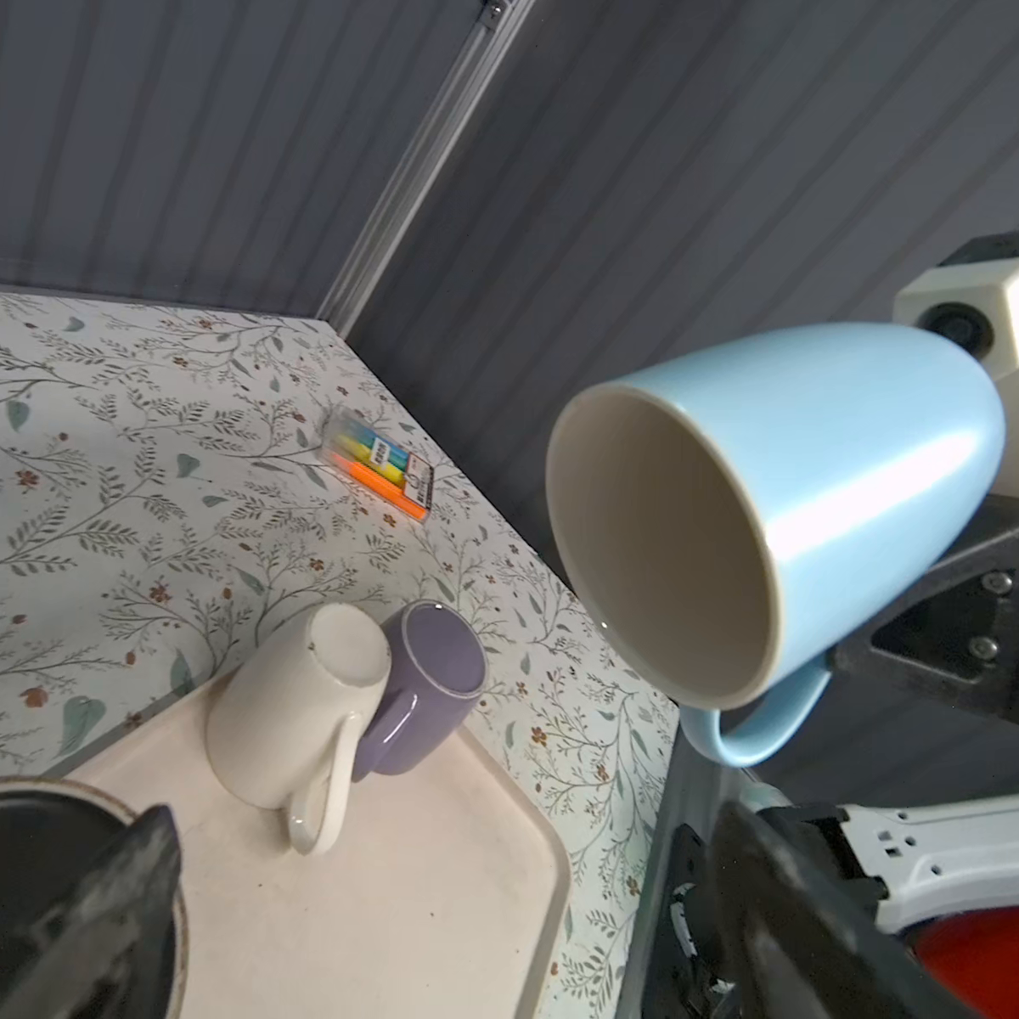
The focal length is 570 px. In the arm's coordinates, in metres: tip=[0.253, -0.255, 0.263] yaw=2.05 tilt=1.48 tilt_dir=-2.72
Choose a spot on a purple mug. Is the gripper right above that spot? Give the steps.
Purple mug: at (426, 697)
Spot straight below the gripper: below the picture
Error right in the picture ~ 0.099 m
Error up in the picture ~ 0.190 m
Picture right, in the arm's axes = (cos(yaw), sin(yaw)) = (cos(2.05), sin(2.05)) = (-0.461, 0.887)
Picture up, in the arm's axes = (-sin(yaw), cos(yaw)) = (-0.887, -0.461)
Move = error right * picture right + error up * picture up = 0.099 * (-0.461, 0.887) + 0.190 * (-0.887, -0.461) = (-0.214, 0.000) m
New position = tip + move = (0.253, -0.255) + (-0.214, 0.000) = (0.039, -0.255) m
Length of the move = sqrt((-0.214)**2 + 0.000**2) = 0.214 m
Lined up (within 0.02 m)? 0.214 >= 0.02, so no
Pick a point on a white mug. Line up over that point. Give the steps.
White mug: at (288, 714)
Spot straight below the gripper: below the picture
Error right in the picture ~ 0.018 m
Error up in the picture ~ 0.147 m
Picture right, in the arm's axes = (cos(yaw), sin(yaw)) = (cos(2.05), sin(2.05)) = (-0.461, 0.887)
Picture up, in the arm's axes = (-sin(yaw), cos(yaw)) = (-0.887, -0.461)
Move = error right * picture right + error up * picture up = 0.018 * (-0.461, 0.887) + 0.147 * (-0.887, -0.461) = (-0.139, -0.052) m
New position = tip + move = (0.253, -0.255) + (-0.139, -0.052) = (0.114, -0.307) m
Length of the move = sqrt((-0.139)**2 + (-0.052)**2) = 0.148 m
Lined up to begin with (within 0.02 m)? 0.148 >= 0.02, so no
